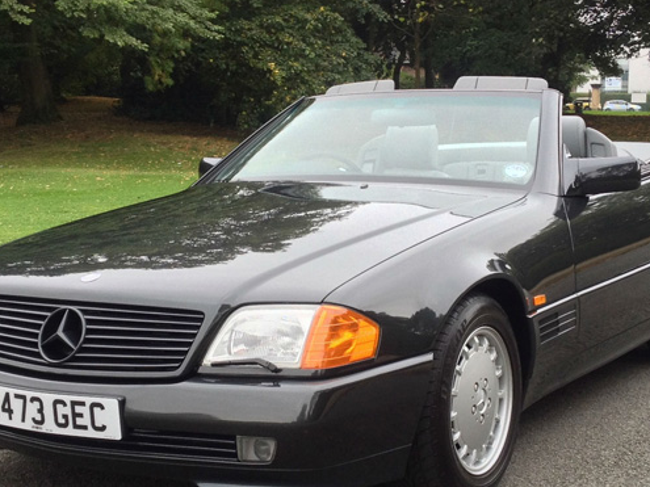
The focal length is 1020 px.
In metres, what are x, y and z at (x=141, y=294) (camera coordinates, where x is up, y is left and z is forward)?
(-0.15, 0.55, 3.07)

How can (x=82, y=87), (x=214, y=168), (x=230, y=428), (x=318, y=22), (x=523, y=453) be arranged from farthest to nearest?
(x=82, y=87) → (x=318, y=22) → (x=214, y=168) → (x=523, y=453) → (x=230, y=428)

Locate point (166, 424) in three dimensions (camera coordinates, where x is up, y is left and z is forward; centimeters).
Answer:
(-52, 45, 291)

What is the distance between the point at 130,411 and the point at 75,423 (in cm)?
19

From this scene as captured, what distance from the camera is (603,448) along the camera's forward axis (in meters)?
4.10

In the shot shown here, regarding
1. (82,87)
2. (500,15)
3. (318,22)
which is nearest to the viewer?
(318,22)

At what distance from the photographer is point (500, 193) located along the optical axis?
4.15 meters

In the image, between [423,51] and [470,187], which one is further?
[423,51]

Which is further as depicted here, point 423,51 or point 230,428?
point 423,51

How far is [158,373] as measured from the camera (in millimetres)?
2970

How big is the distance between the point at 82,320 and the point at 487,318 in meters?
1.35

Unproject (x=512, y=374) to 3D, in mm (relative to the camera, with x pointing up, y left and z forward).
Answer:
(-472, -674, 3682)

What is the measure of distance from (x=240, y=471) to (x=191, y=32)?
27901 millimetres

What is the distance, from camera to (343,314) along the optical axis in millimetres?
2987

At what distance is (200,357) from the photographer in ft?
9.69

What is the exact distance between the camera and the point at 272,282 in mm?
3071

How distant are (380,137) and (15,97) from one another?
44.3m

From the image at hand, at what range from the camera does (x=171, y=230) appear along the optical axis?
369cm

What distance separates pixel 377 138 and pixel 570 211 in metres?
0.94

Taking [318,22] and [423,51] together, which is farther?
[423,51]

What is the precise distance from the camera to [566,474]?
3786 mm

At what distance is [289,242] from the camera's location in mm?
3407

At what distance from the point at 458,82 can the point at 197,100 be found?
113 feet
